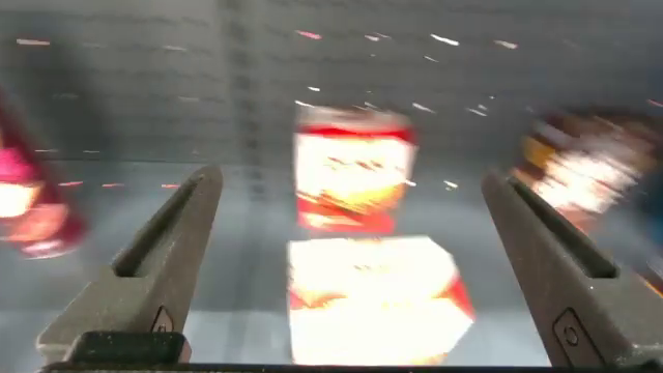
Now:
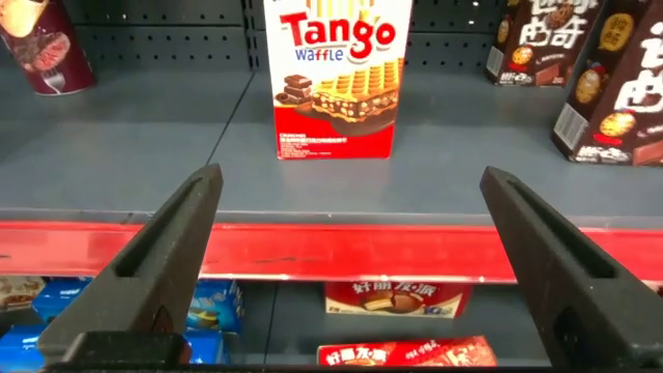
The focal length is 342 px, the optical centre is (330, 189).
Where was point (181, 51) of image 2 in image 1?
hidden
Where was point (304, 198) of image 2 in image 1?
out of view
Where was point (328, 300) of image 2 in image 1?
out of view
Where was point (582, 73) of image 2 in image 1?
hidden
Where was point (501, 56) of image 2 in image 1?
hidden
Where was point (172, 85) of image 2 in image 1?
hidden
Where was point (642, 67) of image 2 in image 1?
out of view
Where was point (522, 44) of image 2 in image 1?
hidden
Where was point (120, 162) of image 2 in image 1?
out of view
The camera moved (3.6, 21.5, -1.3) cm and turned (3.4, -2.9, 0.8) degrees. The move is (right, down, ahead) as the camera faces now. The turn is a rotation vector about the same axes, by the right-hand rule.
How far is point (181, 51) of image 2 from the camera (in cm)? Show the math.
Same point in image 1: hidden, so can't triangulate
Estimated depth ≈ 45.7 cm
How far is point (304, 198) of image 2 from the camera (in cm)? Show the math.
Same point in image 1: out of view, so can't triangulate
Estimated depth ≈ 25.6 cm
